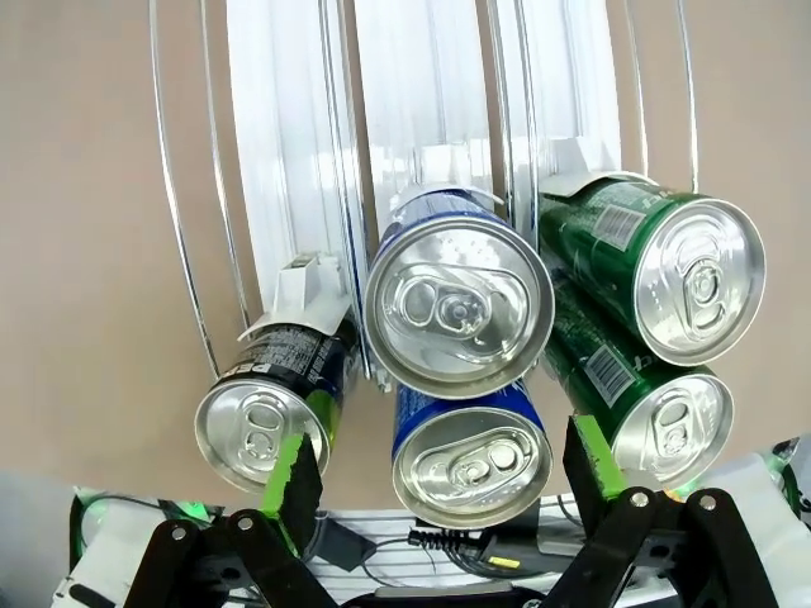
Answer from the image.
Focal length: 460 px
Prompt: I'd like to know the width of the blue can located at (472, 459). Tell me briefly.
Response: Around 0.05 m, I'd say.

